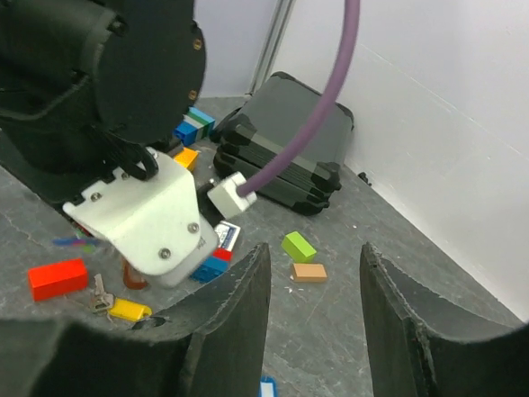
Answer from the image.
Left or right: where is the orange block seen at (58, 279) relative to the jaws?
left
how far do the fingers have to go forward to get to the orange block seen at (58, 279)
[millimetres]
114
